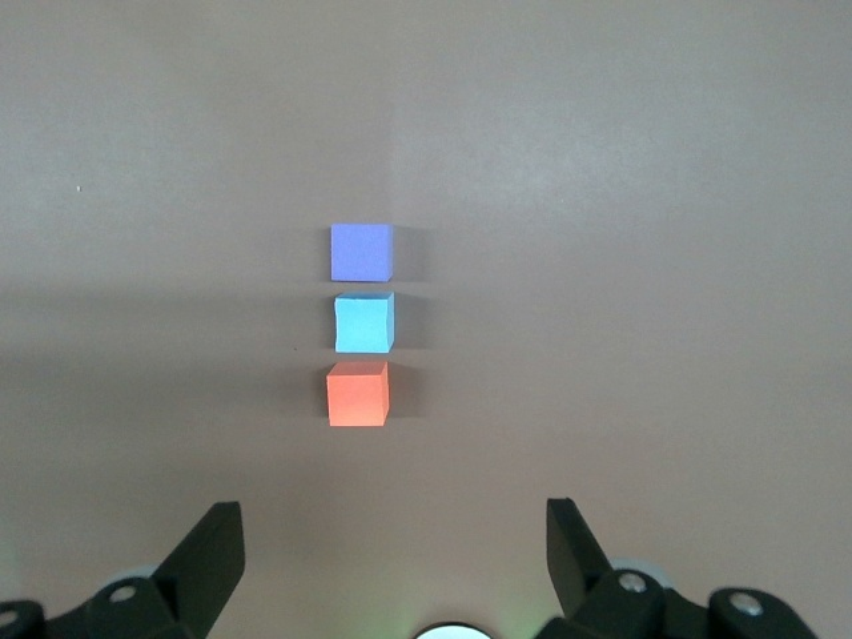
[request] How far apart, point to point, are the blue block at (365, 313) and the orange block at (360, 396), in mm?
[reply] Roughly 93 mm.
[request] camera to the blue block at (365, 313) distance pls
Give it in mm.
[reply] Roughly 568 mm.
[request] Tell me how far into the scene the orange block at (360, 396) sits, measured from the camera. Give it in mm.
[reply] Roughly 576 mm.
[request] I need the width of the orange block at (360, 396). Give it in mm.
[reply] Roughly 67 mm.
[request] How wide does the hand have to open to take the blue block at (365, 313), in mm?
[reply] Roughly 62 mm.
